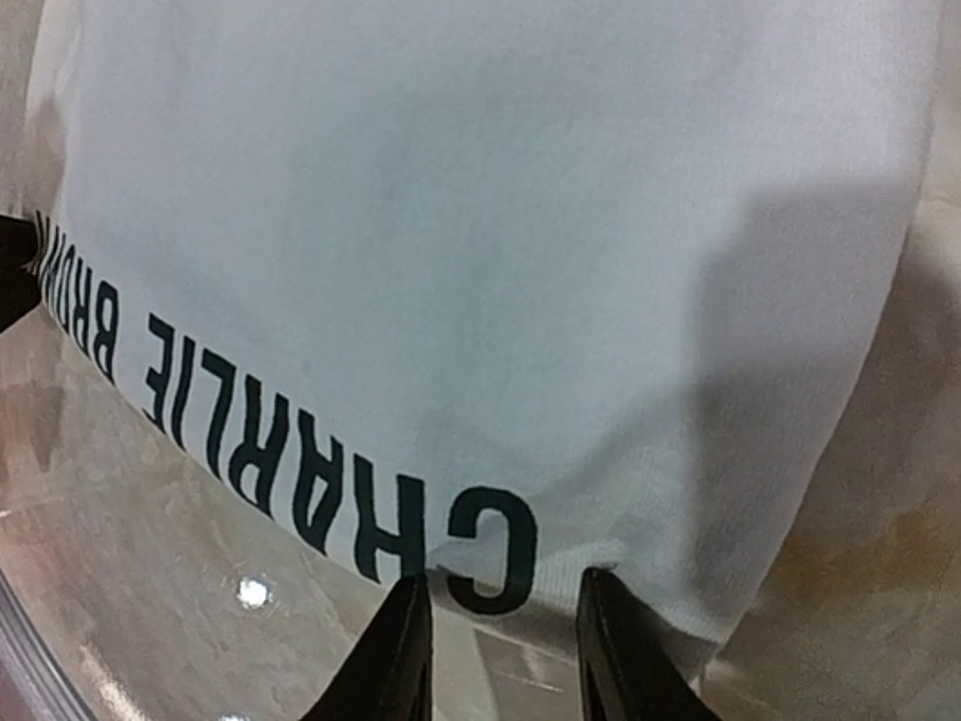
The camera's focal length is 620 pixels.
Vertically, in the tool's frame, how far is it from the tool tip's line to the white T-shirt at (481,214)? Answer in cm. -> 5.6 up
Where is the white T-shirt at (481,214) left-right relative to the gripper fingers, and how far? Answer in cm. -> 0.4 left
